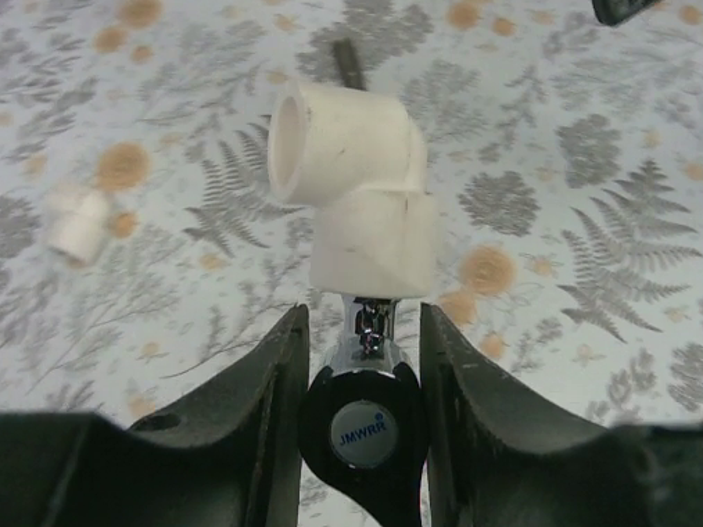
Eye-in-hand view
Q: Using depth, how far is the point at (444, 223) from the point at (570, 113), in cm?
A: Just about 15 centimeters.
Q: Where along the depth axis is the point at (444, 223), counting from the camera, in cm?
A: The point at (444, 223) sits about 43 centimeters away.
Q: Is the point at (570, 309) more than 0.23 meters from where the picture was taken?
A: Yes.
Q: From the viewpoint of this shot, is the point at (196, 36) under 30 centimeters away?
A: No.
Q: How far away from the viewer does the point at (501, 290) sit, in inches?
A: I'd say 16 inches.
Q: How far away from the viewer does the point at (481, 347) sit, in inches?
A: Its depth is about 15 inches.
